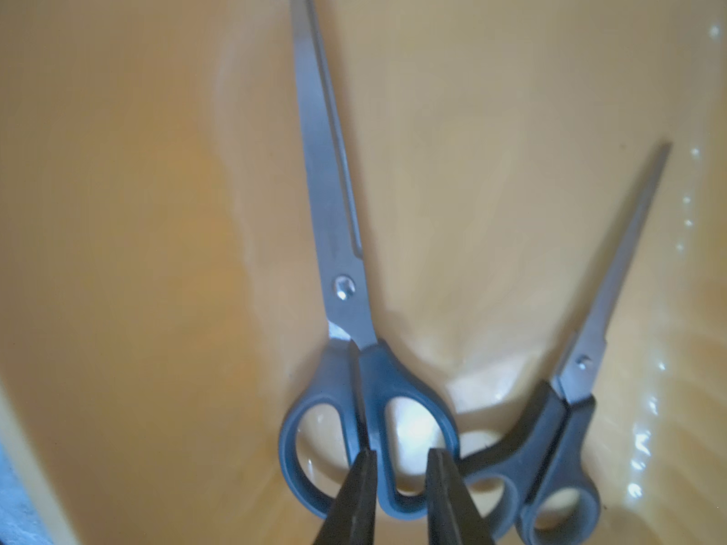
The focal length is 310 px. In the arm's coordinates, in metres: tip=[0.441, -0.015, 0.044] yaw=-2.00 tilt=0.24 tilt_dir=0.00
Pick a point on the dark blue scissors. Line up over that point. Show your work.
Dark blue scissors: at (361, 377)
Spot straight below the gripper: (413, 405)
Offset right in the picture ≈ -0.019 m
Offset up in the picture ≈ 0.012 m
Picture right, in the arm's axes = (cos(yaw), sin(yaw)) = (cos(-2.00), sin(-2.00)) = (-0.416, -0.909)
Picture up, in the arm's axes = (-sin(yaw), cos(yaw)) = (0.909, -0.416)
Move = offset right × picture right + offset up × picture up = -0.019 × (-0.416, -0.909) + 0.012 × (0.909, -0.416) = (0.019, 0.012) m
Target = tip + move = (0.441, -0.015) + (0.019, 0.012) = (0.460, -0.003) m
Length of the move = √(0.019² + 0.012²) = 0.022 m
Lined up to begin with (within 0.02 m)? 0.022 ≥ 0.02, so no
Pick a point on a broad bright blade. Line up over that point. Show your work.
Broad bright blade: at (331, 197)
Spot straight below the gripper: (413, 405)
Offset right in the picture ≈ -0.026 m
Offset up in the picture ≈ 0.073 m
Picture right, in the arm's axes = (cos(yaw), sin(yaw)) = (cos(-2.00), sin(-2.00)) = (-0.416, -0.909)
Picture up, in the arm's axes = (-sin(yaw), cos(yaw)) = (0.909, -0.416)
Move = offset right × picture right + offset up × picture up = -0.026 × (-0.416, -0.909) + 0.073 × (0.909, -0.416) = (0.077, -0.007) m
Target = tip + move = (0.441, -0.015) + (0.077, -0.007) = (0.518, -0.022) m
Length of the move = √(0.077² + (-0.007)²) = 0.077 m
Lined up to begin with (within 0.02 m)? 0.077 ≥ 0.02, so no
